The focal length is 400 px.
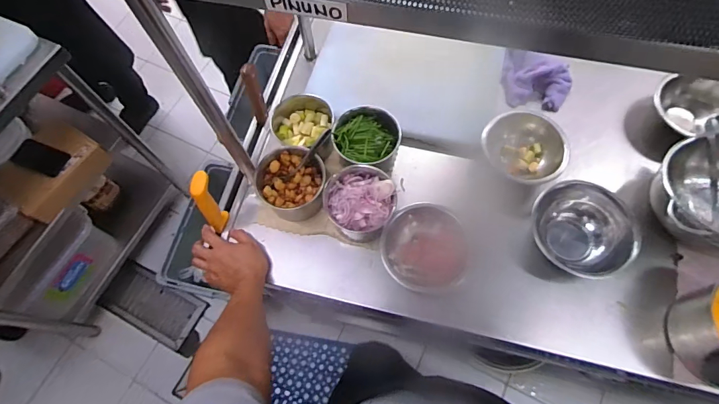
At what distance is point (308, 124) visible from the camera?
0.798m

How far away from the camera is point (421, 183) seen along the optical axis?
82.5 cm

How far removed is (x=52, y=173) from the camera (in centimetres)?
126.7

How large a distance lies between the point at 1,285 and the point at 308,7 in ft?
4.471

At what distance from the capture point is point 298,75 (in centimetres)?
92.0

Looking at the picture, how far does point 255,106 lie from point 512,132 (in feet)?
1.692

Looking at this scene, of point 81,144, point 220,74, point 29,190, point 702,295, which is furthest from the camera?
point 220,74

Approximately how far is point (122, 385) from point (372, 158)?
4.743ft

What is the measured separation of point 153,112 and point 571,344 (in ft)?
6.394

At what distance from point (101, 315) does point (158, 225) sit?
407 millimetres

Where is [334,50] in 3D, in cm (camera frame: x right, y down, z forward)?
(-5.7, -34.1, 90.8)

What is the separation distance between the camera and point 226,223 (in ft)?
2.546

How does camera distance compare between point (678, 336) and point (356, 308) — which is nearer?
point (678, 336)

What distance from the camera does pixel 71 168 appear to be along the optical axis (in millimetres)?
1169

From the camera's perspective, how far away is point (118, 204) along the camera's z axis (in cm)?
161.9

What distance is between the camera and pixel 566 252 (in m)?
0.783

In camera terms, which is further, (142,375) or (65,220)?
(142,375)

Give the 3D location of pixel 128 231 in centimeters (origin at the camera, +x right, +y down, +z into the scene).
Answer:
(-88.9, 11.3, 155.3)

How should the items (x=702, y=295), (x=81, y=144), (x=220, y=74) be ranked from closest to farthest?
(x=702, y=295), (x=81, y=144), (x=220, y=74)

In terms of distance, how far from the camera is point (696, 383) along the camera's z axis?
0.641 m

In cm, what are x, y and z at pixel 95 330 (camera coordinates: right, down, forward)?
(-104.1, 50.8, 159.1)

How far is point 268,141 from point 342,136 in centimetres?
19.0

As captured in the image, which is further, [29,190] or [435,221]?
[29,190]
